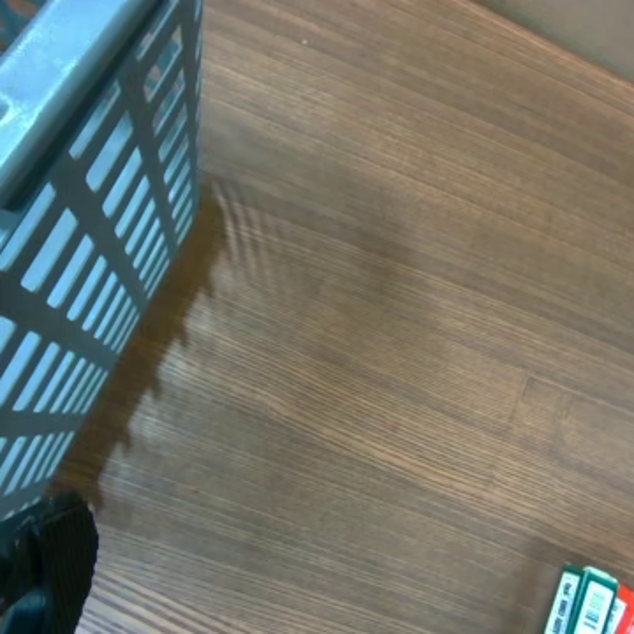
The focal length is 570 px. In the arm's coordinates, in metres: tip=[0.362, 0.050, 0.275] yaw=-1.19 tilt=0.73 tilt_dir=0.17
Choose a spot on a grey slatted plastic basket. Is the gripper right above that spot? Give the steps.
Grey slatted plastic basket: pixel (6, 161)
Spot straight below the gripper: (296, 479)
Gap right in the image: about -0.074 m
Gap up in the image: about 0.070 m
Image right, in the arm's axes = (cos(yaw), sin(yaw)) = (cos(-1.19), sin(-1.19)) = (0.372, -0.928)
Image up, in the arm's axes = (-sin(yaw), cos(yaw)) = (0.928, 0.372)
Move = gap right * image right + gap up * image up = -0.074 * (0.372, -0.928) + 0.070 * (0.928, 0.372) = (0.037, 0.095) m
Goal = tip + move = (0.362, 0.050) + (0.037, 0.095) = (0.399, 0.145) m
Distance to move = sqrt(0.037^2 + 0.095^2) = 0.102 m
Lined up (within 0.02 m)? 0.102 >= 0.02, so no
